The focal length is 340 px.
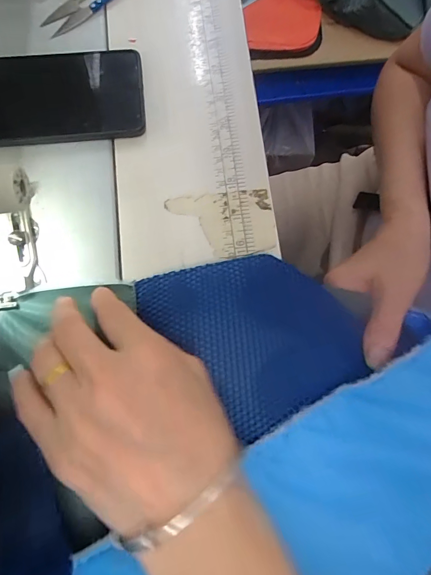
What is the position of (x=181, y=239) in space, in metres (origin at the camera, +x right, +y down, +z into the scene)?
(-0.027, -0.039, 0.263)

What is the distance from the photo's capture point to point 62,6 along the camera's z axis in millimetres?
263

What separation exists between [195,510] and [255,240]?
173 mm

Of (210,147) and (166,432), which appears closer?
(166,432)

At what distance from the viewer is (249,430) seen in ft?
0.757

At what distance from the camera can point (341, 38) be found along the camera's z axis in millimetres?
527

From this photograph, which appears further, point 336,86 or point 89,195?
point 336,86

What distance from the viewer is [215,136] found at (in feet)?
0.884

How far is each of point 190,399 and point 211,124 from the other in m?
0.211

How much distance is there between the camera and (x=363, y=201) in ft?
1.390

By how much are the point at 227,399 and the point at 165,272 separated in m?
0.096

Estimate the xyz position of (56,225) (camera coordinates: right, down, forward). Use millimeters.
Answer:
(-124, -49, 255)

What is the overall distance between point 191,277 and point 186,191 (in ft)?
0.230

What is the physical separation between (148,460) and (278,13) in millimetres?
666

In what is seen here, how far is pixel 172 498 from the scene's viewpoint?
0.156 meters

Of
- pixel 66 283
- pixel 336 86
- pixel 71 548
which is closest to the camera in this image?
pixel 71 548

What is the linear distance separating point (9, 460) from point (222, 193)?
8.87 inches

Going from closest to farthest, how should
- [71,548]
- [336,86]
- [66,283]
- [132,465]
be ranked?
[132,465] → [71,548] → [66,283] → [336,86]

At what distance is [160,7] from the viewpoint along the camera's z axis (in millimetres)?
273

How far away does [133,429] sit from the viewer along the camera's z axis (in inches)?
6.22

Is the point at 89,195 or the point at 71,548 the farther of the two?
the point at 89,195

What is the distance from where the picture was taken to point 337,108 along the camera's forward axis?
85.7cm

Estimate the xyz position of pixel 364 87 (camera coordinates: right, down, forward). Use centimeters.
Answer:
(25.6, -34.3, 56.2)
